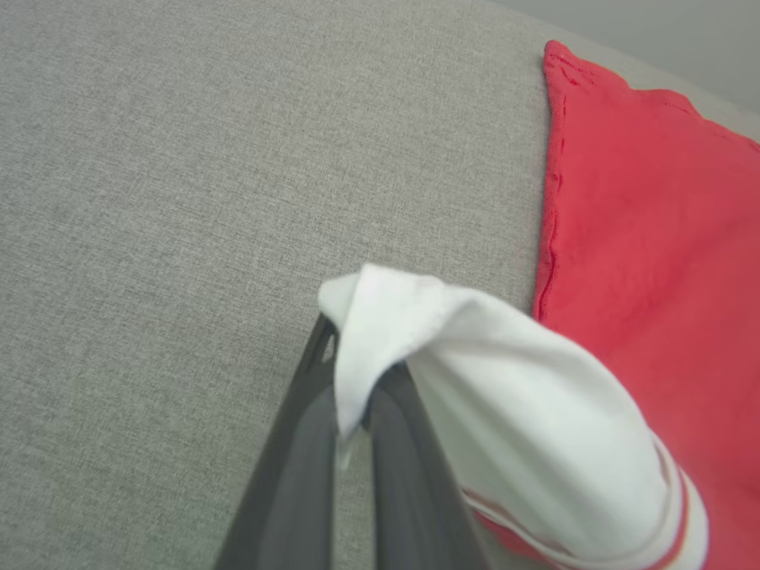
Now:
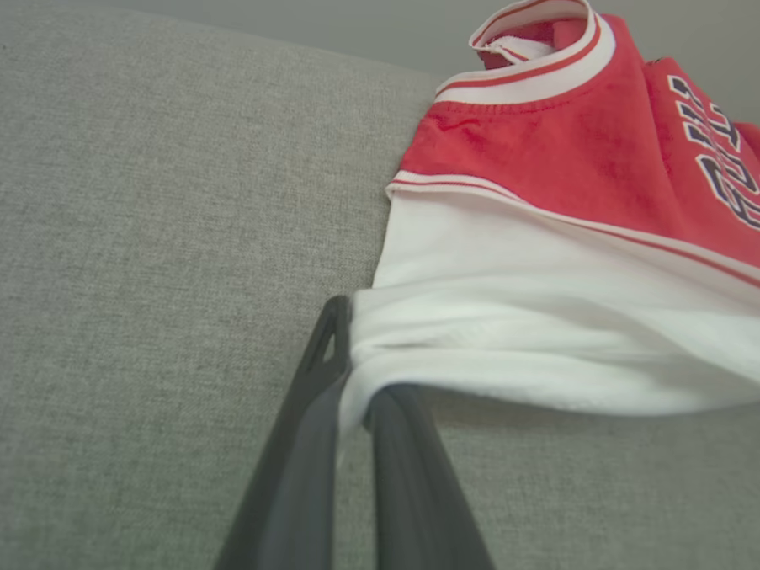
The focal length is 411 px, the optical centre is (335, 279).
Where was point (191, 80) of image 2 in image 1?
out of view
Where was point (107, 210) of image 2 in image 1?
[314, 15]
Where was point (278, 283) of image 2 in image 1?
[399, 61]
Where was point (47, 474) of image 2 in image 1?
[289, 97]
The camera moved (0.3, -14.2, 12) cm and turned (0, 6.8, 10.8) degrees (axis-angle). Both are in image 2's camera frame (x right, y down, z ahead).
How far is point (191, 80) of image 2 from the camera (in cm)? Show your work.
Match in image 1: out of view, so can't triangulate
Depth ≈ 19.3 cm
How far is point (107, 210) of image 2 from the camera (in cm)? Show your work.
Match in image 1: (314, 15)
Lens distortion: small
Without the rotation = (314, 15) rotated by (0, -6.8, -10.8) degrees = (214, 23)
Parallax in y = 23 - 210 = -187 px
Pixels from centre = 23 - 279 = -256 px
Depth = (focal length · move down - pixels from centre · move ahead) / parallax = (411 · (-14.2) - (-256) · 12) / (-187) = (-5836.2 - (-3072)) / (-187) = -2764.2 / (-187) = 14.8 cm
